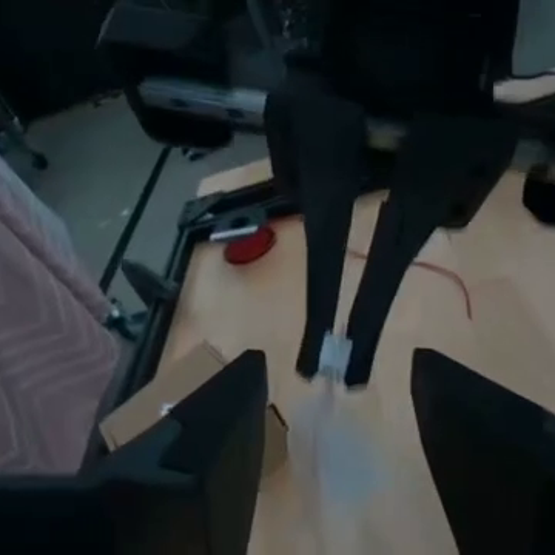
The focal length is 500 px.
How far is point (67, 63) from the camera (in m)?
4.01
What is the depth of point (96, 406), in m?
1.27
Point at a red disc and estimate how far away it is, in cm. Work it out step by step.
Pixel: (245, 248)
Edges: (226, 260), (274, 235)
Size in pixels = √((274 − 226)² + (260 − 235)²) = 54 px
Actual size ≈ 6.2 cm
Depth = focal length × actual size ÷ size in pixels = 500 × 6.2 ÷ 54 = 57.4 cm
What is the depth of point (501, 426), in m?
0.07
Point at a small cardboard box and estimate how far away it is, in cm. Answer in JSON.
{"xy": [201, 363], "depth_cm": 39.0}
